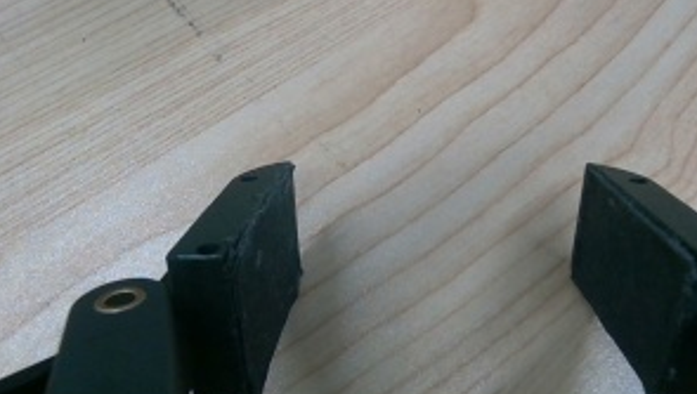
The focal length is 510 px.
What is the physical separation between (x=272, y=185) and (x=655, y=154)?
0.296 feet

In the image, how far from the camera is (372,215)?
113mm

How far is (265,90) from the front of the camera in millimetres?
132

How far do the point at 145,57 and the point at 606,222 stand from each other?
119 mm

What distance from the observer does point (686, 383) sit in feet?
0.204

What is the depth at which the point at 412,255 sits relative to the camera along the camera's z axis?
4.25 inches

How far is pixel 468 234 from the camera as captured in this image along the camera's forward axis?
109 millimetres

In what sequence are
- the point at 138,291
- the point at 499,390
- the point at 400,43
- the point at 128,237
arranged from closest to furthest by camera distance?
1. the point at 138,291
2. the point at 499,390
3. the point at 128,237
4. the point at 400,43

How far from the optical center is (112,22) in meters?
0.147

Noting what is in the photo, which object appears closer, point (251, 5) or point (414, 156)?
point (414, 156)

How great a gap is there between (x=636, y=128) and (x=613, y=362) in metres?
0.058

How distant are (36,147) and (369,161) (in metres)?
0.079

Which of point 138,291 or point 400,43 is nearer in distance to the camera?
point 138,291

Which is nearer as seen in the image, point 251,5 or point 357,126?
point 357,126

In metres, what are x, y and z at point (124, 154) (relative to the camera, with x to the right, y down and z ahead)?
(-0.052, -0.010, 0.126)

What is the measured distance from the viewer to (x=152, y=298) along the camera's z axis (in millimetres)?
70

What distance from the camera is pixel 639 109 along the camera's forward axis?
0.121 metres

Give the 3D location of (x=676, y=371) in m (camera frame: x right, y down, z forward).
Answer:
(0.043, 0.023, 0.062)

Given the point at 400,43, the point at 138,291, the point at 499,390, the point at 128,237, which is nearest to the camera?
the point at 138,291

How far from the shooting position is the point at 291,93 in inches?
5.17

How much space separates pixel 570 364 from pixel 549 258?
0.022 metres

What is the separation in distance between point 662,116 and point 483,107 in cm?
4.5

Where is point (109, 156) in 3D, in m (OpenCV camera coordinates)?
(-0.055, -0.009, 0.126)
